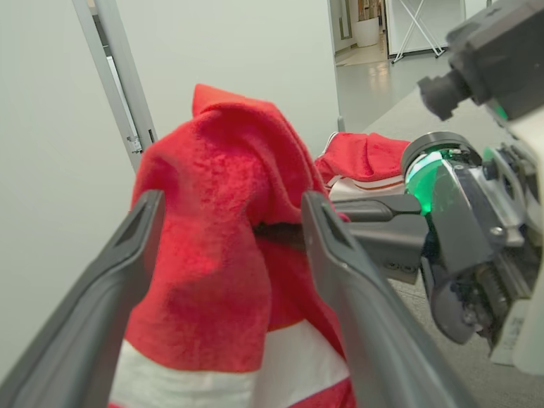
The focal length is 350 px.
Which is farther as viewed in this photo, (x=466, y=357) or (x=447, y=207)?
(x=466, y=357)

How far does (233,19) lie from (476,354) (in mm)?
865

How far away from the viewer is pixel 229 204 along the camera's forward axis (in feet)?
0.39

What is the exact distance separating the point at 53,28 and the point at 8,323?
504mm

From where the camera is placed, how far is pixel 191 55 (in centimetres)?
78.2

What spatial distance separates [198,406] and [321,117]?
51.70 inches

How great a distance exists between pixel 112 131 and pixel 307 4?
2.896 feet

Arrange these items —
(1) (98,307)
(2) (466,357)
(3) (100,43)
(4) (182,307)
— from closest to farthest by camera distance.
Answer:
(1) (98,307), (4) (182,307), (2) (466,357), (3) (100,43)

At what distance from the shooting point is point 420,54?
3754 millimetres

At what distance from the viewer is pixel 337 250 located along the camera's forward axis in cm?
8.5

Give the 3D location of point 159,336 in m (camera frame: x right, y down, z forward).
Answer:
(-0.039, 0.047, 0.119)

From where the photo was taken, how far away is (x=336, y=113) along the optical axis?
145.3 cm

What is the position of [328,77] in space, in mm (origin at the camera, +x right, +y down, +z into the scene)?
(217, -489, 1354)

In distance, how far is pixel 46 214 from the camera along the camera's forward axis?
0.55 m

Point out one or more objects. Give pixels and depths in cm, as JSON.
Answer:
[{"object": "hanging garment", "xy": [216, 221], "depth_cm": 11.7}]

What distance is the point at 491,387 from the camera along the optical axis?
14.96 inches

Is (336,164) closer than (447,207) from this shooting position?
No

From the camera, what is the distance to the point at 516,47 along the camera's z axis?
4.13 inches
